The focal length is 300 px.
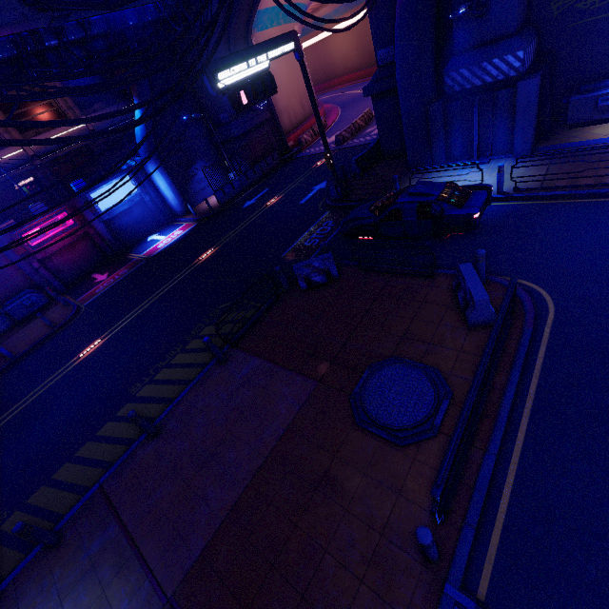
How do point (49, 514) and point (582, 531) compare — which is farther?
point (49, 514)

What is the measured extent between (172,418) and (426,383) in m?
7.00

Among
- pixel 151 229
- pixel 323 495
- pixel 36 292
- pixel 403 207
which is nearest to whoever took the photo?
pixel 323 495

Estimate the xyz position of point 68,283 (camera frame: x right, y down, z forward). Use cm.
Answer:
(-1778, -162, 2298)

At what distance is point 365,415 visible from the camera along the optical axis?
21.9ft

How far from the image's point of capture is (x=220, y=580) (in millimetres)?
5426

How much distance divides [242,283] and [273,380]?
21.0ft

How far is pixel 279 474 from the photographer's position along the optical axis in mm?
6477

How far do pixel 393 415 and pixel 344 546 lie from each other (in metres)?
2.48

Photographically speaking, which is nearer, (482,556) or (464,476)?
(482,556)

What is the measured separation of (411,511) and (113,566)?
614cm

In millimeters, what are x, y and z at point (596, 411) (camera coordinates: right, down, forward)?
(5260, 1931, 5492)

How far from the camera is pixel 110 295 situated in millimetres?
18453

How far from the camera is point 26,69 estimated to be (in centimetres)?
1479

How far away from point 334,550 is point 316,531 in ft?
1.41

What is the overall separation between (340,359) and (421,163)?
12428mm

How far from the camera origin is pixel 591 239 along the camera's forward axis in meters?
8.50

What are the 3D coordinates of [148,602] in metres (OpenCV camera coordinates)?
(-2.84, 5.45, 5.56)

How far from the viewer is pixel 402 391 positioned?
6766 mm

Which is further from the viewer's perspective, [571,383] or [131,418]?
[131,418]

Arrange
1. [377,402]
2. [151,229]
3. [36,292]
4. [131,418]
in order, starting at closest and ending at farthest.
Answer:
[377,402], [131,418], [36,292], [151,229]

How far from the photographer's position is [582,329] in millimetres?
6688

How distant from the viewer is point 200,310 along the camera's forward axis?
13250mm
